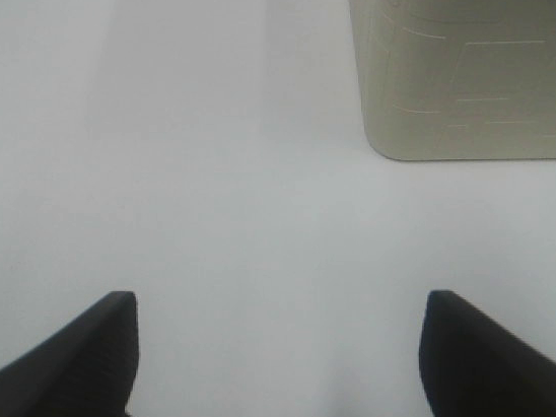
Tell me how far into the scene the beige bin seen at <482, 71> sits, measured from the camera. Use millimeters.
317 millimeters from the camera.

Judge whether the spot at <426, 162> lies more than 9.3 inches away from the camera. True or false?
True

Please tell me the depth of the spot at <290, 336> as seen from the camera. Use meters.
0.334 meters, roughly.

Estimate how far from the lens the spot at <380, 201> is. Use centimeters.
38.6 centimeters.

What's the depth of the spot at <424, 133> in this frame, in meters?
About 0.371 meters from the camera.

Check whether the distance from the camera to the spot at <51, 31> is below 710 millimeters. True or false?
True

